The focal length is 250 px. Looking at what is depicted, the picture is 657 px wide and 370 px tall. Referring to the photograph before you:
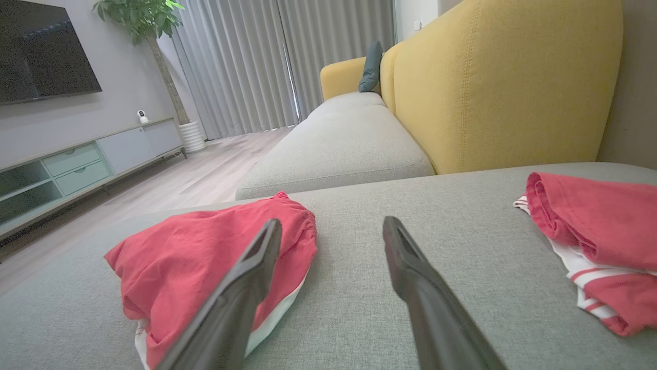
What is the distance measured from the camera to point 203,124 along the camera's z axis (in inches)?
156.28

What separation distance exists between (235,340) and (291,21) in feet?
13.139

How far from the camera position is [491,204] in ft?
1.035

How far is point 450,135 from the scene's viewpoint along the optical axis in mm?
562

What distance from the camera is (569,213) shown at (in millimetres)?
226

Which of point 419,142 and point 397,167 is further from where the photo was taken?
point 419,142

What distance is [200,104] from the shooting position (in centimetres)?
382.9

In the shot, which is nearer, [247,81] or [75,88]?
[75,88]

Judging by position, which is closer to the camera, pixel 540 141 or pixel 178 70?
pixel 540 141

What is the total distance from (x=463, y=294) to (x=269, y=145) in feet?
9.426

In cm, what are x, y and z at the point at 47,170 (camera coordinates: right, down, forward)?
(-196.9, -24.7, 167.5)

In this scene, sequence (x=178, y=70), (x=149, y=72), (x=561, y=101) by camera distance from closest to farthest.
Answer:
(x=561, y=101) → (x=149, y=72) → (x=178, y=70)

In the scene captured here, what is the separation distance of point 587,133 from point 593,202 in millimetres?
394

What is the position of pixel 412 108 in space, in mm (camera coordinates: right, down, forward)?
(304, -353, 919)

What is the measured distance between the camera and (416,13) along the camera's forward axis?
2.015m

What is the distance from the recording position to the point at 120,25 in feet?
8.611

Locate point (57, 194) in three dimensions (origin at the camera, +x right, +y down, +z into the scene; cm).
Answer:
(-197.6, -8.1, 175.4)

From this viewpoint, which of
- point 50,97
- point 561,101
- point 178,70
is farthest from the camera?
point 178,70

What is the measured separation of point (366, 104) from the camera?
1641 mm

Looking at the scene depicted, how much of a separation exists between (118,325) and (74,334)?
55 millimetres

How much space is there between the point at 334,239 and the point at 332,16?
374.6 cm

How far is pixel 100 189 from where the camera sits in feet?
7.585

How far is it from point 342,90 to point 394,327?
2808 mm
